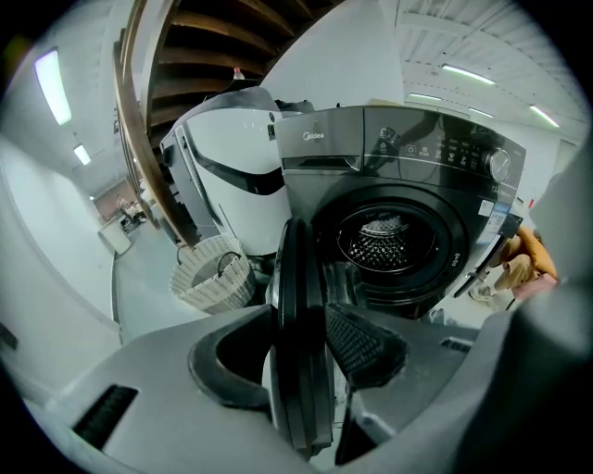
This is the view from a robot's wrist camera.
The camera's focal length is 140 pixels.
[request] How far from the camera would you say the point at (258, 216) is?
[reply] 26 inches
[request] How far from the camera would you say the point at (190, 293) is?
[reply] 19 inches
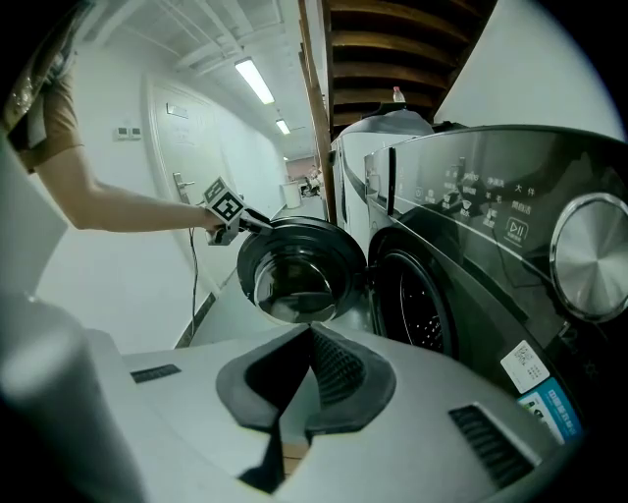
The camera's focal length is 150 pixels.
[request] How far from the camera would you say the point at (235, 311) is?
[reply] 43 inches
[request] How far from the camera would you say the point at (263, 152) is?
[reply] 122 inches
